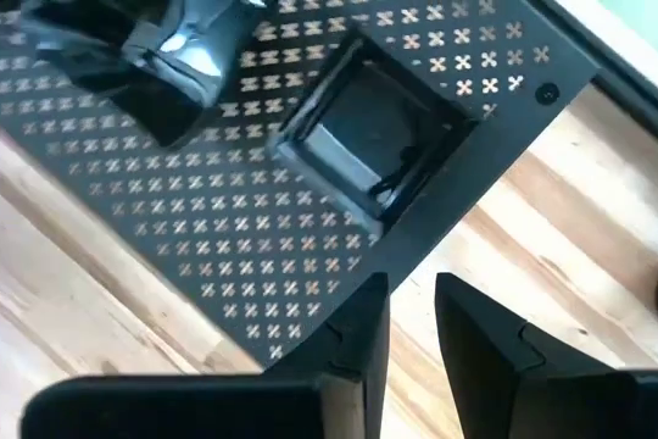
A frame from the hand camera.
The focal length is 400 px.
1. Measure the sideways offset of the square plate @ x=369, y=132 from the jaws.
Left 1.5 cm.
